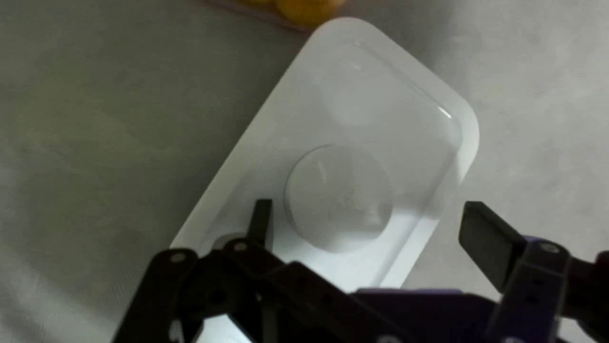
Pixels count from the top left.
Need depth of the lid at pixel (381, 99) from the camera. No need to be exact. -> The lid at pixel (381, 99) appears at a camera distance of 7 in.
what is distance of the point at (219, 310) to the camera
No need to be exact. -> The estimated depth of the point at (219, 310) from the camera is 5 in.
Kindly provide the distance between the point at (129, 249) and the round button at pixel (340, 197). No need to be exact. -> The straight-line distance between the point at (129, 249) and the round button at pixel (340, 197) is 4 in.
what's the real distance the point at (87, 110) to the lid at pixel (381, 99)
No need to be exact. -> Measured point to point, the point at (87, 110) and the lid at pixel (381, 99) are 6 in apart.
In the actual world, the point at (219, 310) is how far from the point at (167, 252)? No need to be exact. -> A string stretched from the point at (219, 310) to the point at (167, 252) would measure 1 in.
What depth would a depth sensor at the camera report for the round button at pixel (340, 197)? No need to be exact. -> The round button at pixel (340, 197) is at a depth of 7 in.
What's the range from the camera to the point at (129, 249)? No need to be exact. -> From the lens, the point at (129, 249) is about 7 in away.
